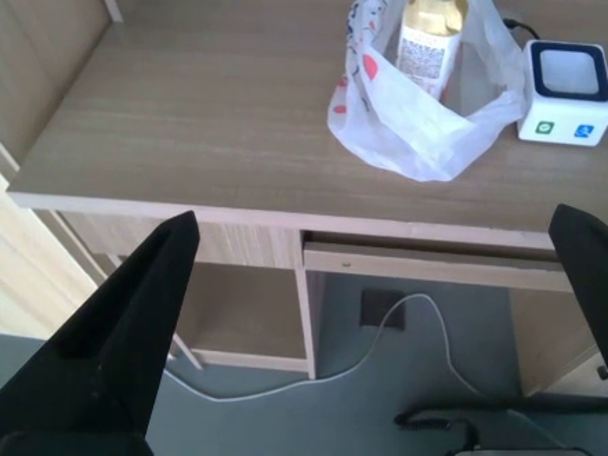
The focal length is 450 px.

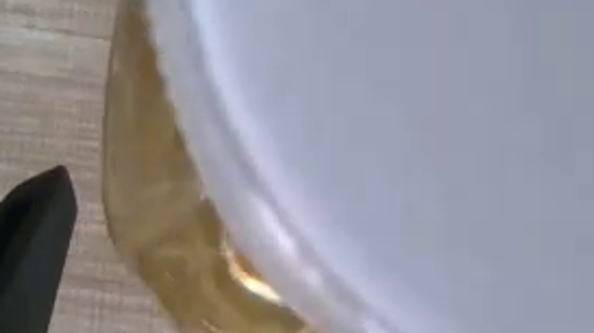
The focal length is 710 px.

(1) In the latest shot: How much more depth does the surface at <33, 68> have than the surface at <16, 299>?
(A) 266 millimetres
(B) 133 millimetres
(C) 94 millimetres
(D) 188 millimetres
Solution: (C) 94 millimetres
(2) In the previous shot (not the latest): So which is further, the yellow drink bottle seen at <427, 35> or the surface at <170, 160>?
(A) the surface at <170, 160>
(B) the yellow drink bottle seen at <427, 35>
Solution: (A) the surface at <170, 160>
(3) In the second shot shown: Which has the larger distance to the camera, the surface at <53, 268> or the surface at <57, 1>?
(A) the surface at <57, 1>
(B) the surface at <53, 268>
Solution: (A) the surface at <57, 1>
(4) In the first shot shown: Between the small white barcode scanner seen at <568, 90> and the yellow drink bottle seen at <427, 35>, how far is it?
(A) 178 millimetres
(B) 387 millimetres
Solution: (A) 178 millimetres
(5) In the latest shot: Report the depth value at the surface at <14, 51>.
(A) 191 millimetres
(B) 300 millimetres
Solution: (A) 191 millimetres
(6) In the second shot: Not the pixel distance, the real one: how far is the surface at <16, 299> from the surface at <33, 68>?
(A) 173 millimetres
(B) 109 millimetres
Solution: (B) 109 millimetres
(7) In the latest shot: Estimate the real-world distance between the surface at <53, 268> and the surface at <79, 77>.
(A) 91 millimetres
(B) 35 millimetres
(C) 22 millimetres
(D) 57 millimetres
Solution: (A) 91 millimetres
